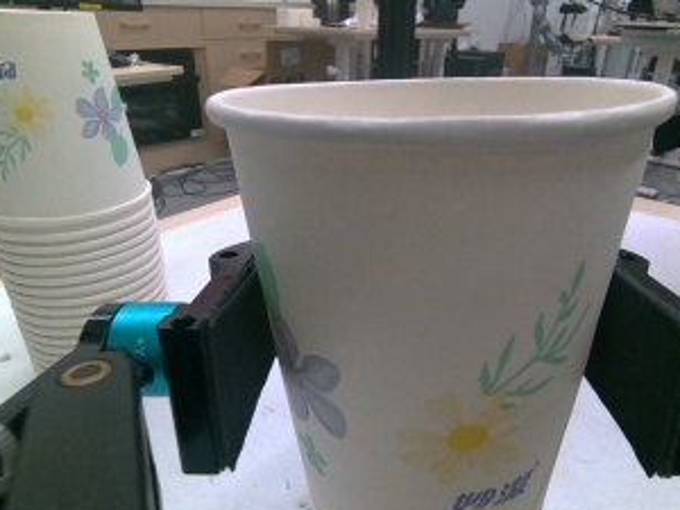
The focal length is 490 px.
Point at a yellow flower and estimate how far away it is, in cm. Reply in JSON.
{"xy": [468, 445], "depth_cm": 7.8}
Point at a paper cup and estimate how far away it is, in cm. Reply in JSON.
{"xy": [55, 166], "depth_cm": 20.1}
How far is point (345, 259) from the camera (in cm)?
6.3
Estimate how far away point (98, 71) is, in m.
0.208
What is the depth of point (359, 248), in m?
0.062
